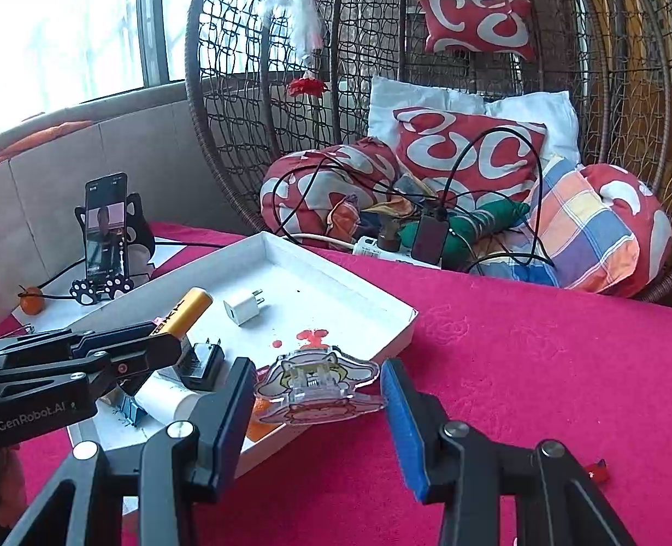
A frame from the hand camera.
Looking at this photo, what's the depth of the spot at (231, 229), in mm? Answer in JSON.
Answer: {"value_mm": 870}
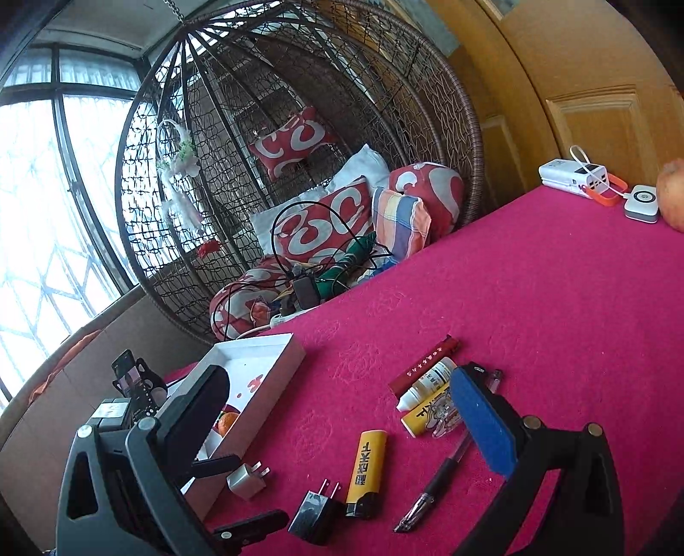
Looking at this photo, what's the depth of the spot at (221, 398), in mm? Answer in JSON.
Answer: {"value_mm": 94}
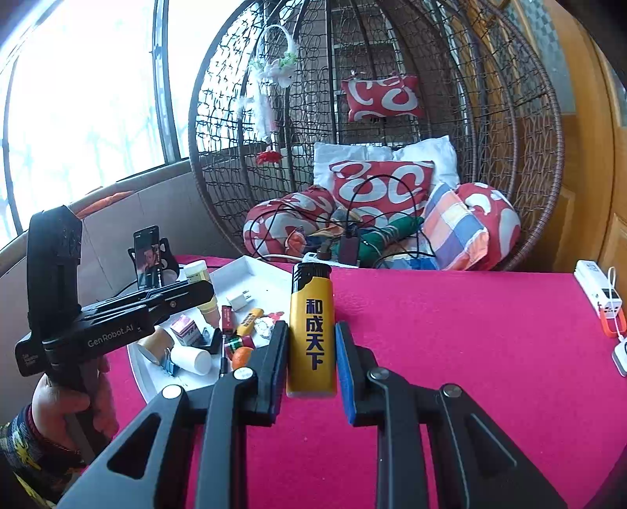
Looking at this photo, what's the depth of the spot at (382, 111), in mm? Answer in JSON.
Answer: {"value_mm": 765}
